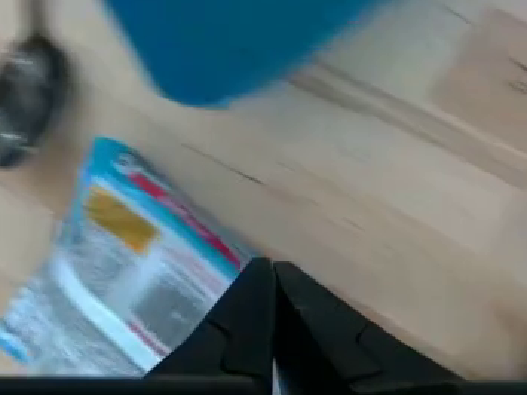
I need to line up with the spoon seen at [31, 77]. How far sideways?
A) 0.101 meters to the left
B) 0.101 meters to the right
A
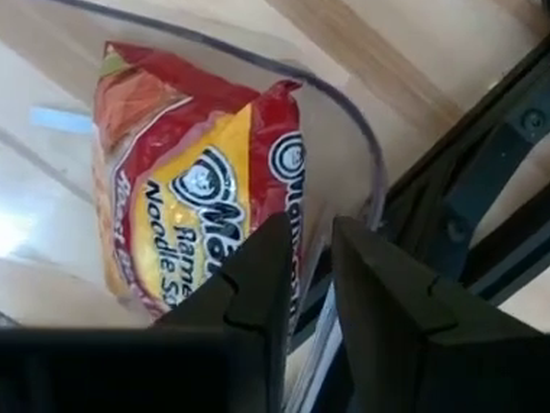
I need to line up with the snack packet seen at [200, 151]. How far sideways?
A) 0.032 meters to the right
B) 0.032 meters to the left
B
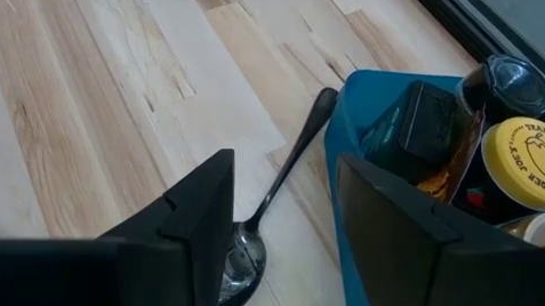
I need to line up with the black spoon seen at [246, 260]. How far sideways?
0.015 meters to the left
